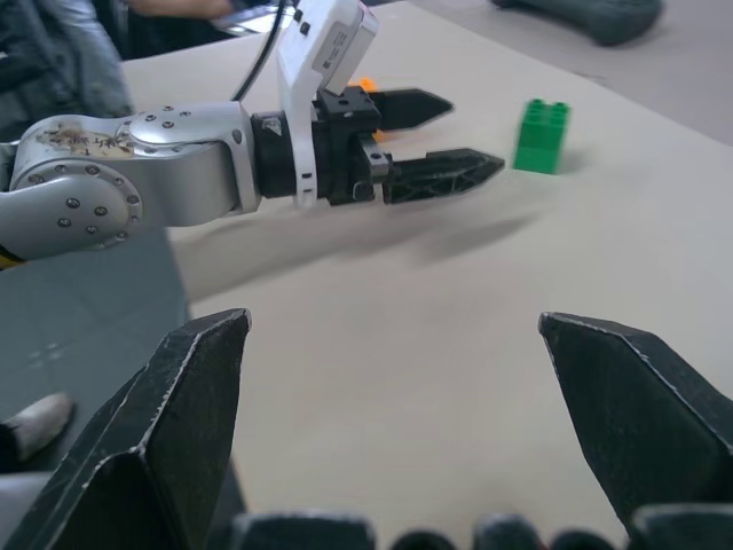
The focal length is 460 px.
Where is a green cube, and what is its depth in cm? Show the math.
Pixel: (541, 138)
Edge pixels: (534, 171), (548, 104)
Span in the image = sqrt((548 - 534)^2 + (171 - 104)^2) = 68 px
Real span ≈ 4.6 cm
Distance = focal length * real span / span in the image = 460 * 4.6 / 68 = 31.1 cm
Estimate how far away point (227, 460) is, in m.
0.080
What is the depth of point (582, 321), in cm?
8.9
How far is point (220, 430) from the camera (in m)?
0.077
